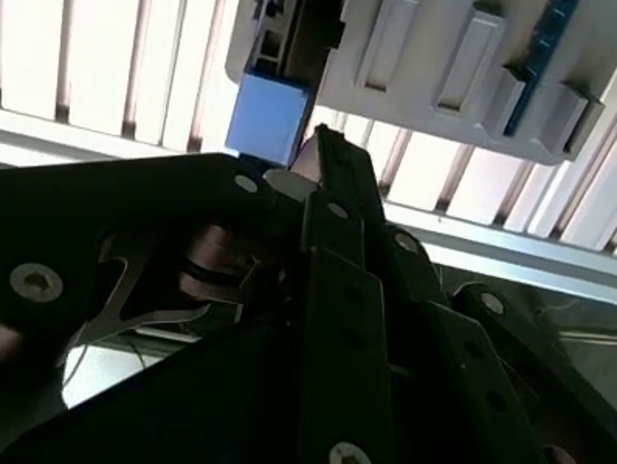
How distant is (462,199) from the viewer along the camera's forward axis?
0.39 metres

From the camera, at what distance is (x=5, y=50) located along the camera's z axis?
13.24 inches

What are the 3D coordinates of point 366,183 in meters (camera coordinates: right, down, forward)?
(0.014, -0.011, 0.144)

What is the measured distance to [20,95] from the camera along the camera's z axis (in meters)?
0.35

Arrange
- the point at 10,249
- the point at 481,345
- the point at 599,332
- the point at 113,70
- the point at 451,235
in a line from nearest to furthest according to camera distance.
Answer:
the point at 10,249 < the point at 481,345 < the point at 113,70 < the point at 451,235 < the point at 599,332

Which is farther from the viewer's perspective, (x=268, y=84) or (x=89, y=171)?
(x=268, y=84)

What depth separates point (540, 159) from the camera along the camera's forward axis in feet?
1.20

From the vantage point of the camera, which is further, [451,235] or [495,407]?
[451,235]

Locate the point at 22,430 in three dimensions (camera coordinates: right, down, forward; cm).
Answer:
(-3.2, 2.2, 6.8)

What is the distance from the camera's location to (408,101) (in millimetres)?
344

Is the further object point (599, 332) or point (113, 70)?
point (599, 332)

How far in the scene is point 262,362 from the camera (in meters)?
0.08

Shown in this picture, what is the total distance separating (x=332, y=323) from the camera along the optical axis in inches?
3.35

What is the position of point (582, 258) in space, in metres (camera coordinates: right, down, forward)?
(0.181, 0.017, 0.412)

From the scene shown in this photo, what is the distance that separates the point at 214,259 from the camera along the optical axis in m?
0.11

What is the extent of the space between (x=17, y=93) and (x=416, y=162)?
0.785ft

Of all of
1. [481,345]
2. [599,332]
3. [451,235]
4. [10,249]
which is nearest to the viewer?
[10,249]

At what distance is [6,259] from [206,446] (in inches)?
1.31

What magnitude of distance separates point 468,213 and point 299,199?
0.28m

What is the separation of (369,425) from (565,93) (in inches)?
12.27

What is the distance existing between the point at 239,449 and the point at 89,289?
0.090 feet

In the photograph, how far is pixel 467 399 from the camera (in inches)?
3.31

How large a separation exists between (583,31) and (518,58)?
3.5cm
